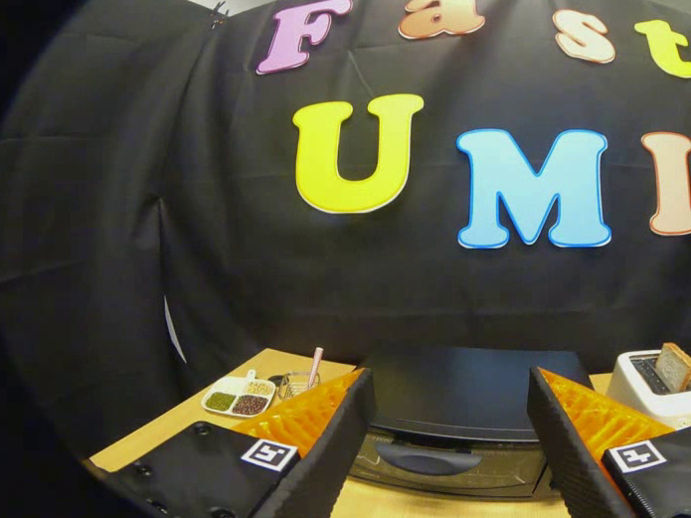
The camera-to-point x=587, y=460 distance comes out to 2.0 inches.
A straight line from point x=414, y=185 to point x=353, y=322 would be 15.5 inches long.
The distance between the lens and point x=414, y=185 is 26.5 inches.
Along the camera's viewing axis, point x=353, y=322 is 30.3 inches out.
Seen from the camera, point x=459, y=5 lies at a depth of 22.3 inches.
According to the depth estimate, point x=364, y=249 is 28.7 inches from the camera.
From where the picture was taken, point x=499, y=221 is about 24.3 inches away.
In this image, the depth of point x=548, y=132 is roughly 21.5 inches.
